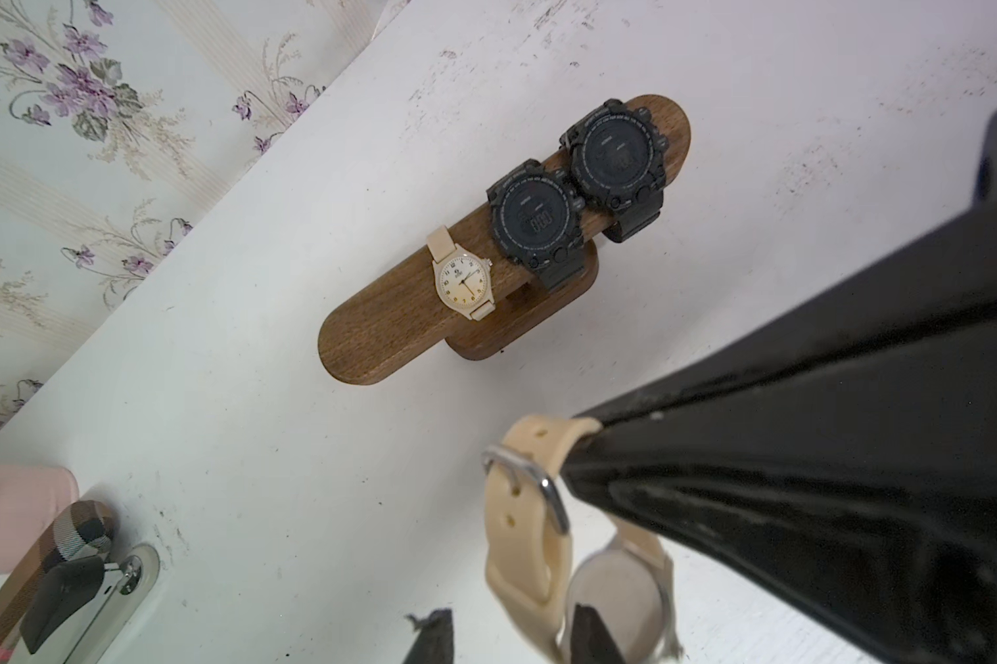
Which side of the brown-topped stapler at pixel (53, 607) do I nudge, right or left, so it ends up farther from the middle of the image? Answer: right
Pushing the brown-topped stapler at pixel (53, 607) rightward: does that bring it nearer the image centre? Answer: yes
